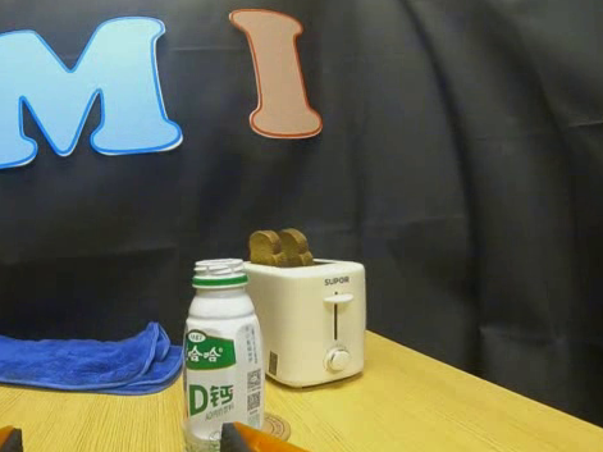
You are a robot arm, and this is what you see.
Input: What depth would a depth sensor at the camera report for point column 28, row 22? Reply in plain English.
Output: The distance between the lens and point column 28, row 22 is 54.3 centimeters.
Input: I need to know: is point column 419, row 438 over 25 centimeters from the camera? Reply YES or NO.
Output: YES
Input: Which one's further back, point column 219, row 226 or point column 146, row 377? Reply in plain English.
Output: Comparing how far point column 219, row 226 and point column 146, row 377 are from the camera, the farther is point column 219, row 226.
Input: More than 99 centimeters between the camera and point column 327, row 352? Reply YES or NO.
Output: NO
